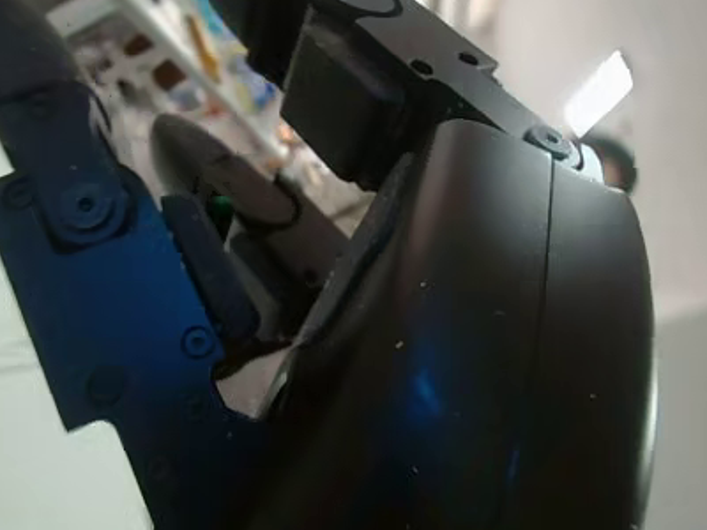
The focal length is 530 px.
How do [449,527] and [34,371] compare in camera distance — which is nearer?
[449,527]

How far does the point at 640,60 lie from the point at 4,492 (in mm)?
3010

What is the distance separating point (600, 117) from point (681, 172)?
0.50m

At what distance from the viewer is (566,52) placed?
3025 millimetres

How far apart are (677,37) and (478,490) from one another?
291.9 centimetres

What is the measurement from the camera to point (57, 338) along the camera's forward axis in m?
0.07

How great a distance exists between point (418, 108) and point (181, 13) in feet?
4.43

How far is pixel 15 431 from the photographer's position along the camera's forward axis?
15.06 inches

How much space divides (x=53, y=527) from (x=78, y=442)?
74mm

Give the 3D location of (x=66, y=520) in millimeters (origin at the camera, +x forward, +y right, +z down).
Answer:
(408, -232, 207)

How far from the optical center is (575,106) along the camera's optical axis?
3.15 metres

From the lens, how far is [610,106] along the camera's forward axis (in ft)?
9.59

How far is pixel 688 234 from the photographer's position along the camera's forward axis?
9.550 feet

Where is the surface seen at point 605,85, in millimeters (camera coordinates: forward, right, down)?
(2883, 1267, -918)

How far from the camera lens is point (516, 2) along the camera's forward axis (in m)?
3.20

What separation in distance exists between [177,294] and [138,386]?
0.01m

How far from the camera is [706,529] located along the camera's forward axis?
2608 mm

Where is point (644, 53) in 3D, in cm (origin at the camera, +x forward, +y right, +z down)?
(261.9, 132.4, -97.6)

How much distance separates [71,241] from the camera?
0.07 meters
